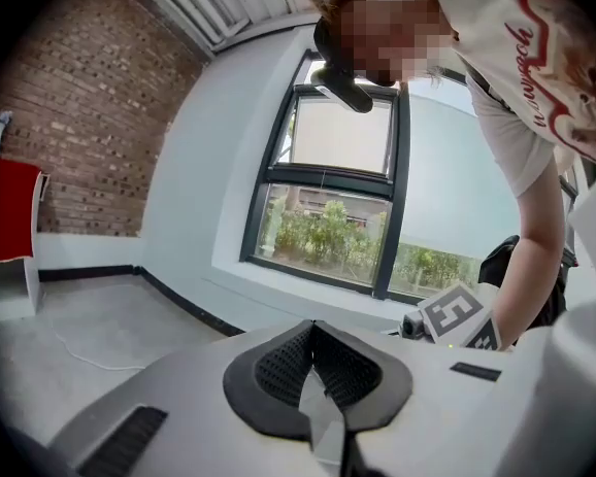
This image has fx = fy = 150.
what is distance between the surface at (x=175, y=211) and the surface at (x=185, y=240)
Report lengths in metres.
0.283 m
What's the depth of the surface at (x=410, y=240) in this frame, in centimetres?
87.6 cm
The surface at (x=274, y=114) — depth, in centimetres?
109.9 cm
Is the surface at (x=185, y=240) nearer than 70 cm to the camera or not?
nope
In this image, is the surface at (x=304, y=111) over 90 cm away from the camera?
yep
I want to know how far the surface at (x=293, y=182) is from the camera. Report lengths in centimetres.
110.8 cm
